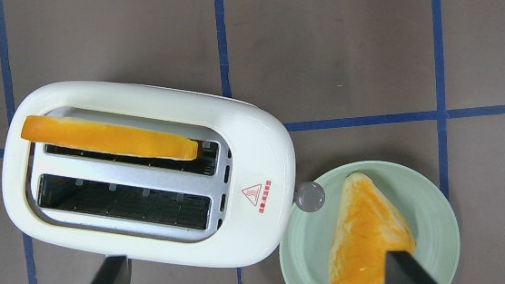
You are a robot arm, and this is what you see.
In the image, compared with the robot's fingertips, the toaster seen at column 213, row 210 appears higher.
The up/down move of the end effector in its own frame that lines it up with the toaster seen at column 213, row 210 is 0.036 m down.
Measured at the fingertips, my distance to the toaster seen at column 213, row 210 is 0.161 m.
